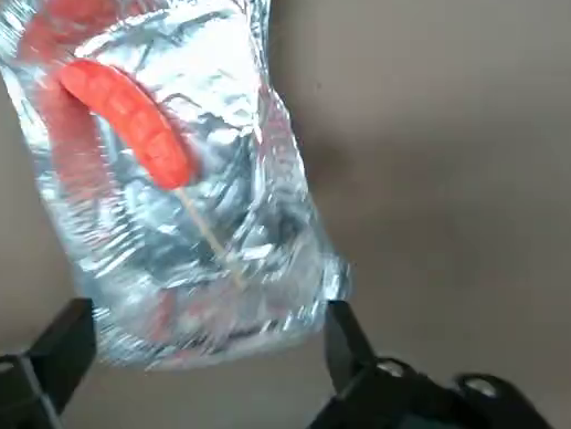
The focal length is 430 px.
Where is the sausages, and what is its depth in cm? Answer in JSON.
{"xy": [128, 119], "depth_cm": 25.7}
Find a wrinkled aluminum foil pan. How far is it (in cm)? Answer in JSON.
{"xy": [244, 263], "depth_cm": 27.3}
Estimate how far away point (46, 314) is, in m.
0.303
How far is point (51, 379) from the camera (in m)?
0.110
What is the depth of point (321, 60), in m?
0.262
